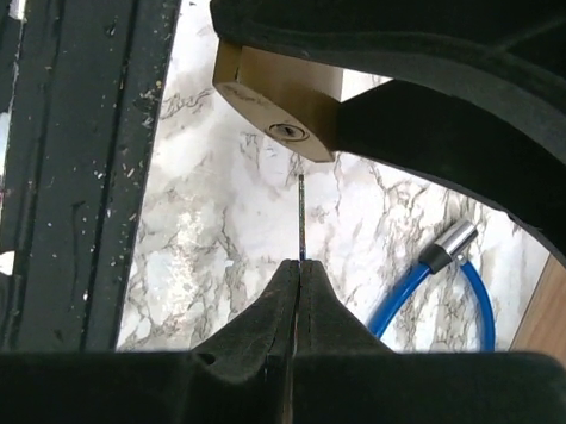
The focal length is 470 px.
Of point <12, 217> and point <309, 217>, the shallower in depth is point <12, 217>.
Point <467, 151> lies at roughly 6 in from the camera.
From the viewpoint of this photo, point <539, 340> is 20 in away.
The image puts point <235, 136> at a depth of 14 in.
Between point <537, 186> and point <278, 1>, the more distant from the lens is point <537, 186>.
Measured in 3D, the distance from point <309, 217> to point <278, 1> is 11 in.
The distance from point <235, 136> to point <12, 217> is 6 in.
